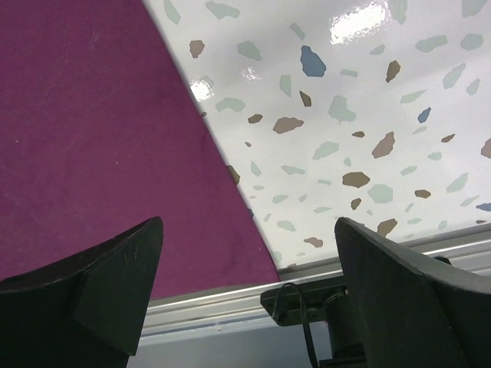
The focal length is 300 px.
range to the purple cloth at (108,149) from gripper tips ... 144 mm
